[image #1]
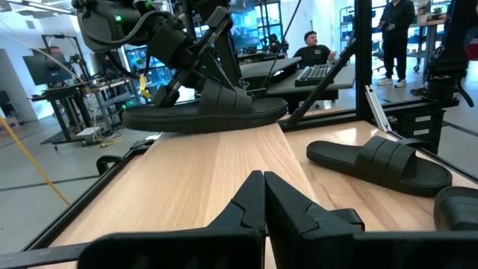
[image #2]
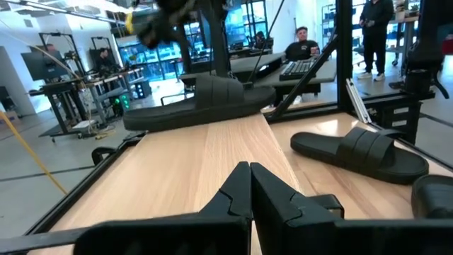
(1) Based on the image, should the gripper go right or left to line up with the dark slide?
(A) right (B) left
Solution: A
